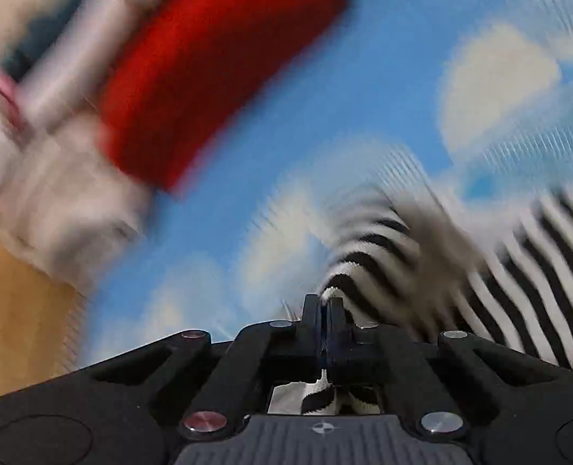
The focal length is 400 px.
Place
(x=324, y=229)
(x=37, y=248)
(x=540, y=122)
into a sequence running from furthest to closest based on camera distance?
(x=37, y=248)
(x=324, y=229)
(x=540, y=122)

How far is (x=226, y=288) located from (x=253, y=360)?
0.451 m

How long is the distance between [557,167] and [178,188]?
799 mm

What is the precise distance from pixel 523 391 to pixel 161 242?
84.6 centimetres

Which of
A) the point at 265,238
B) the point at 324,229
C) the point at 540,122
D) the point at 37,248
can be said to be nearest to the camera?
the point at 540,122

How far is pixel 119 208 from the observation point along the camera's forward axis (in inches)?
34.58

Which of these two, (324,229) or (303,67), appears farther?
(303,67)

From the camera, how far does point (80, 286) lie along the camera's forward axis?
1.179m

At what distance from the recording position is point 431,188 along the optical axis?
1.055 ft

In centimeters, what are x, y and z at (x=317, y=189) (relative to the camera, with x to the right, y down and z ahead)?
(3.5, -4.9, 46.1)

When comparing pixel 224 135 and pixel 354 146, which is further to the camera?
pixel 224 135

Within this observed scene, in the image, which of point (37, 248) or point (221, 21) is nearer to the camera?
point (221, 21)

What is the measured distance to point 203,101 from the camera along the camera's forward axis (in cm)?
73.0

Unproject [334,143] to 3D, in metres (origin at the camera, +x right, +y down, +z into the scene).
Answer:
(0.057, -0.108, 0.478)

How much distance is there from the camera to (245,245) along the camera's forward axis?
21.13 inches

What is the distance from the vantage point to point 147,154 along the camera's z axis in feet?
2.653

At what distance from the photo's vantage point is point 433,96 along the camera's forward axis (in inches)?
14.52

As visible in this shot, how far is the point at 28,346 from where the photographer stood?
1027 mm

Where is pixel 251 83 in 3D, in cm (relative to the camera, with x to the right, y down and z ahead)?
(-6.9, -27.6, 71.3)

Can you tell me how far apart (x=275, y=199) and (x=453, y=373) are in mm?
463

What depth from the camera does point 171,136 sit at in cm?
78.6

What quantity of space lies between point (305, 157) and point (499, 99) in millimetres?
272

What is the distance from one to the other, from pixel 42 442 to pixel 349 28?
0.684 m
